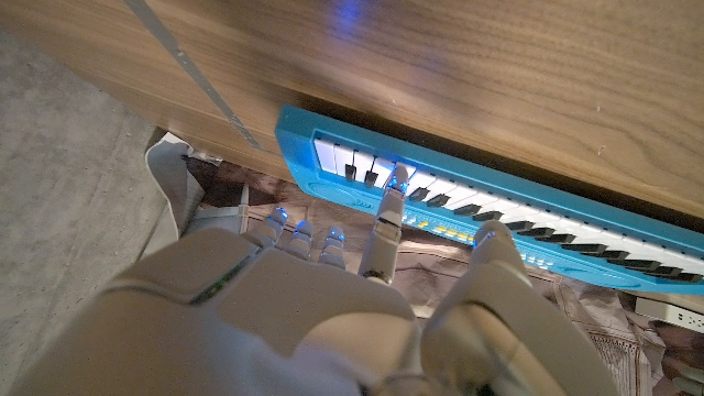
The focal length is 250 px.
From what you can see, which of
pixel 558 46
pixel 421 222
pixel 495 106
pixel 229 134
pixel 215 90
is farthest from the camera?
pixel 229 134

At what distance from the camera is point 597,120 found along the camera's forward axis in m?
0.123

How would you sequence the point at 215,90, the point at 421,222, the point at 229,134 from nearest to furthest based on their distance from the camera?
the point at 215,90 → the point at 421,222 → the point at 229,134

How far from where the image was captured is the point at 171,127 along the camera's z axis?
437 mm

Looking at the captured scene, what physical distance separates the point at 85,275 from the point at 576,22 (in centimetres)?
67.1

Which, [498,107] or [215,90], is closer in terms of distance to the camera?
[498,107]

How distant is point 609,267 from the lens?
244 millimetres

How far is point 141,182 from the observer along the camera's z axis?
1.600 ft

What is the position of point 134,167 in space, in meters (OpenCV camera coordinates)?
(-0.417, -0.068, 0.462)

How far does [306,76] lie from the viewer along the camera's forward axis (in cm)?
16.1

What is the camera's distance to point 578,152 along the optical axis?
0.153 m

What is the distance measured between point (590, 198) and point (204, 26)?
30.2cm

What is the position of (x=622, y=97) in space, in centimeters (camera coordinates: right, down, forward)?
(11.6, -4.4, 10.7)

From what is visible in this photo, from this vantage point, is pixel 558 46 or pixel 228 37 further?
pixel 228 37

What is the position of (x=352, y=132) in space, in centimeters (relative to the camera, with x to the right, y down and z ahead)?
(-0.3, -4.9, 17.6)

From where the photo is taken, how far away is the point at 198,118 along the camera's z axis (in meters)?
0.330

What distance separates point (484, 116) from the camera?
146mm

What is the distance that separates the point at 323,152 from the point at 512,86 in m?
0.128

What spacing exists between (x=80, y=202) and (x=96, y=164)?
0.060 metres

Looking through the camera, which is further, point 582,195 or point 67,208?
point 67,208

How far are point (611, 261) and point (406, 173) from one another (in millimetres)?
225

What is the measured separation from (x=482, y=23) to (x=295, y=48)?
96 millimetres

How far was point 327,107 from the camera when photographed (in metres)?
0.191
